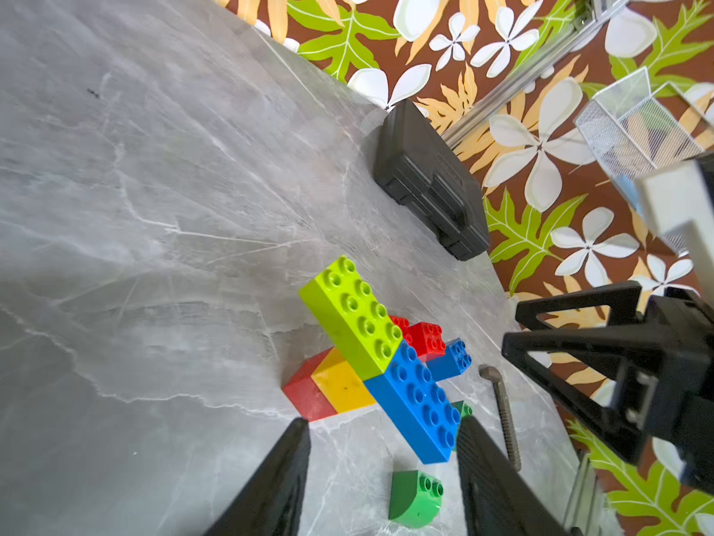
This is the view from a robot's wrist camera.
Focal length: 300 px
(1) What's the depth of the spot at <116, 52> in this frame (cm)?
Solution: Depth: 25.5 centimeters.
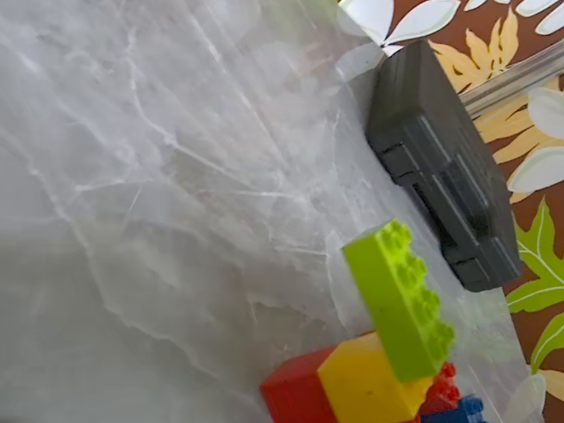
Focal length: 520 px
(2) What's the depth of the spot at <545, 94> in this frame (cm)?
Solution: Depth: 85.0 centimeters.
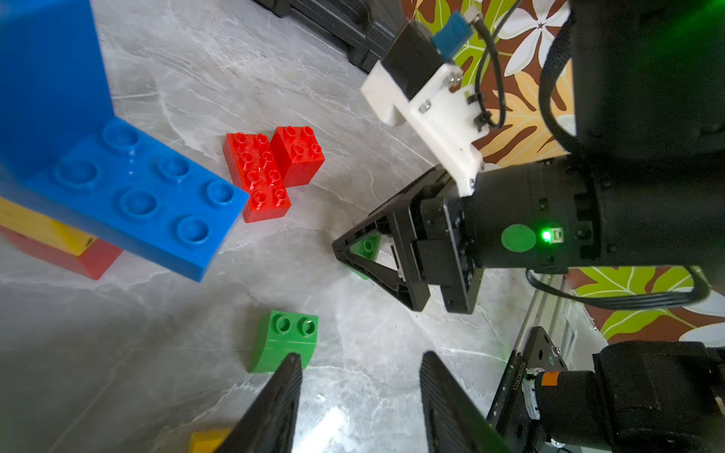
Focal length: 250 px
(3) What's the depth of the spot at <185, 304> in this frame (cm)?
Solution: Depth: 15.4 centimeters.
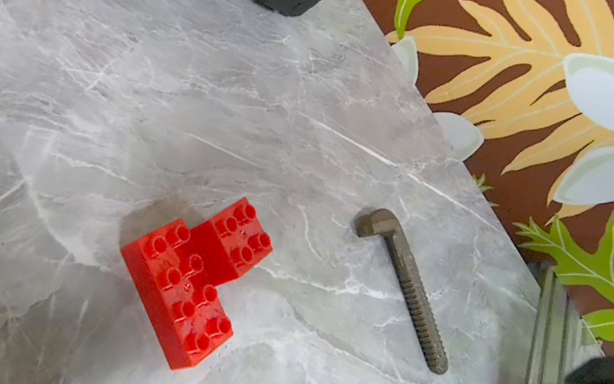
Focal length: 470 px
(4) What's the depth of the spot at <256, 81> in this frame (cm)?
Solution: Depth: 36.8 centimeters.
